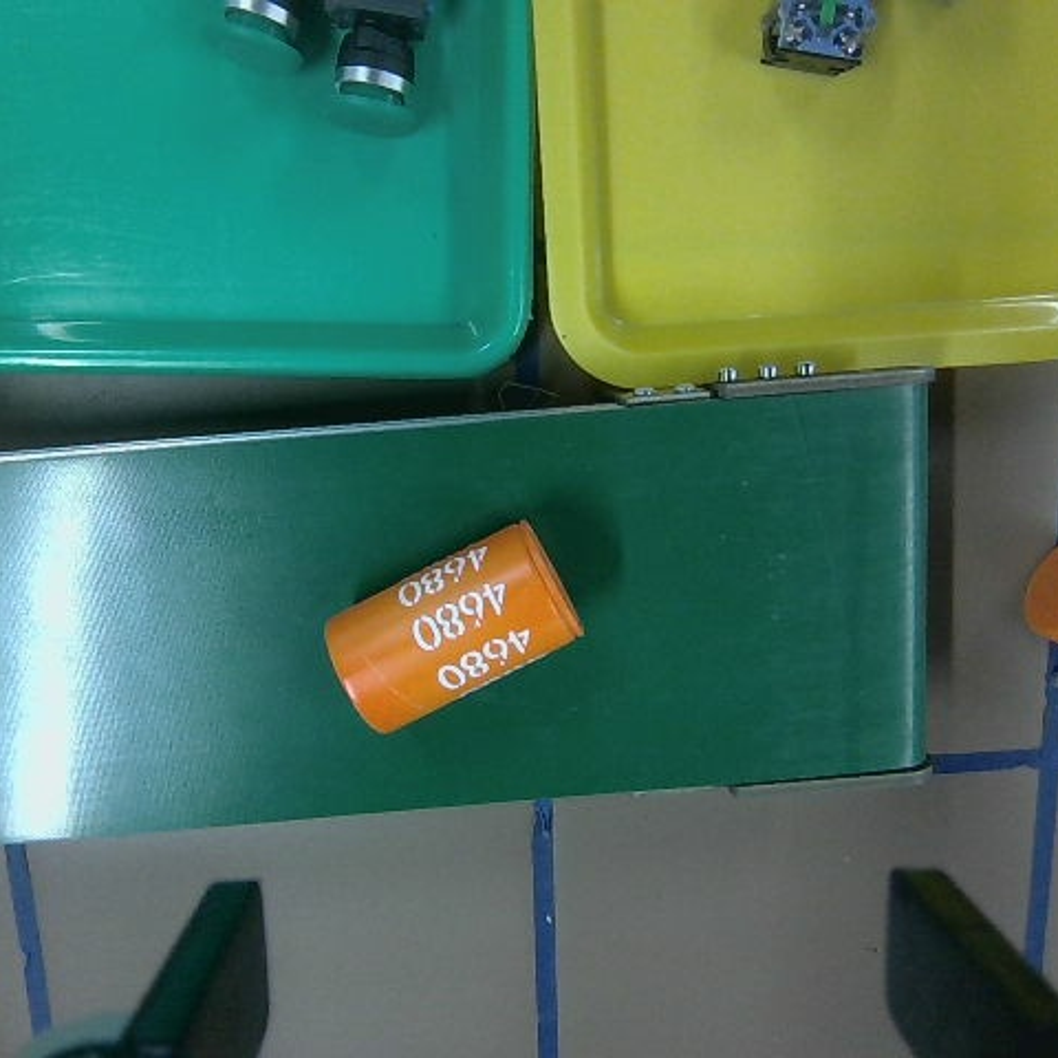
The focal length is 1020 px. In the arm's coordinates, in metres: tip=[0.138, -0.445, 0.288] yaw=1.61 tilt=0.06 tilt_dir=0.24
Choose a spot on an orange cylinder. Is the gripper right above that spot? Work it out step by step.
Orange cylinder: at (481, 611)
Going straight down, the gripper lands at: (524, 619)
Gap right in the image ~ -0.014 m
Gap up in the image ~ 0.003 m
Image right, in the arm's axes = (cos(yaw), sin(yaw)) = (cos(1.61), sin(1.61)) = (-0.039, 0.999)
Image up, in the arm's axes = (-sin(yaw), cos(yaw)) = (-0.999, -0.039)
Move = gap right * image right + gap up * image up = -0.014 * (-0.039, 0.999) + 0.003 * (-0.999, -0.039) = (-0.002, -0.014) m
Goal = tip + move = (0.138, -0.445) + (-0.002, -0.014) = (0.136, -0.459) m
Length of the move = sqrt((-0.002)**2 + (-0.014)**2) = 0.014 m
Lined up (within 0.02 m)? 0.014 < 0.02, so yes
